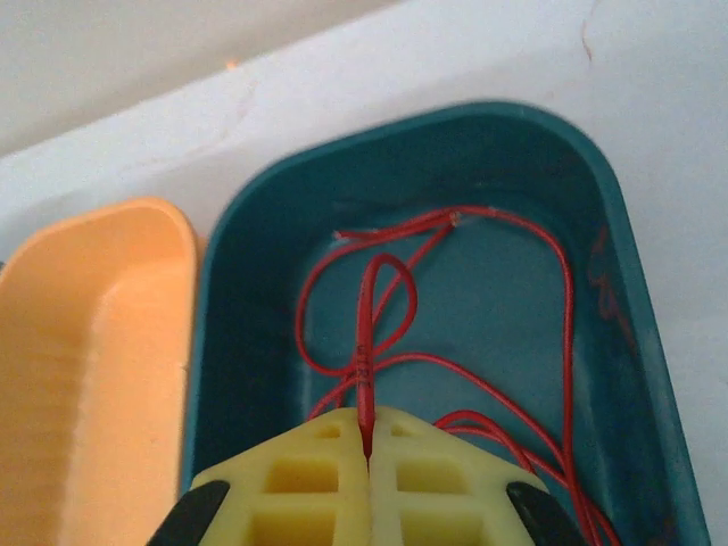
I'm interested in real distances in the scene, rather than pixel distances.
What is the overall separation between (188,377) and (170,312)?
11.3cm

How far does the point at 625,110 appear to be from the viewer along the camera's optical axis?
0.671ft

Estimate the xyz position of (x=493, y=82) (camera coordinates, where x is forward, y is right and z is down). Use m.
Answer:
(0.237, 0.070, -0.102)

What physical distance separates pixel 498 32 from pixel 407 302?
0.159 metres

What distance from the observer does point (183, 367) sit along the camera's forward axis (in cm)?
18.5

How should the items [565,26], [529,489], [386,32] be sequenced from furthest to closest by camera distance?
[386,32] > [565,26] > [529,489]

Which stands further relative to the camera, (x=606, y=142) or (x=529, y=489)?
(x=606, y=142)

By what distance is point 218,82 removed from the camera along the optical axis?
0.335 metres

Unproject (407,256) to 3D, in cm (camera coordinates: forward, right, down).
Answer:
(22.4, 2.3, -0.8)

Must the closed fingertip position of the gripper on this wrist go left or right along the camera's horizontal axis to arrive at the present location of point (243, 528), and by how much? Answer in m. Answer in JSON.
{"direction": "left", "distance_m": 0.016}

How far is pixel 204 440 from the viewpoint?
17.6cm

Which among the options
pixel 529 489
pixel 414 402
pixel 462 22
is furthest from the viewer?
pixel 462 22

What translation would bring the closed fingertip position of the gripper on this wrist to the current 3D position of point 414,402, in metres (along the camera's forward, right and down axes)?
(0.109, 0.023, 0.025)

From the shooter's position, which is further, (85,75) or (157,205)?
(85,75)

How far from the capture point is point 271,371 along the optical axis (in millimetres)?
217

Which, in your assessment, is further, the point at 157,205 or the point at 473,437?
the point at 157,205

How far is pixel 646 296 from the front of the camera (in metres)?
0.123

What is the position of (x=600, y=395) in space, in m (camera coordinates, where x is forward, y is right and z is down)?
(0.170, 0.091, 0.047)

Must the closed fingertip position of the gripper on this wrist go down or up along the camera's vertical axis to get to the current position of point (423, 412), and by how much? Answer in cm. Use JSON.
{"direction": "down", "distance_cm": 2.9}

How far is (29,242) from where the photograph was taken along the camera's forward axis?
261 millimetres

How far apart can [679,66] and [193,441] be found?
26.4 centimetres

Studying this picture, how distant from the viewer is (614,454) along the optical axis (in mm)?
161

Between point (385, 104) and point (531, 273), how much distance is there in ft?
0.443

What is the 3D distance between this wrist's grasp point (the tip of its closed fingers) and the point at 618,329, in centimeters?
9.4

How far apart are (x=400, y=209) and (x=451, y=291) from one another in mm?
47

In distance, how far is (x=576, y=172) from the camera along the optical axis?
5.92 inches

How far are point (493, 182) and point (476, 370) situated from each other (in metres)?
0.083
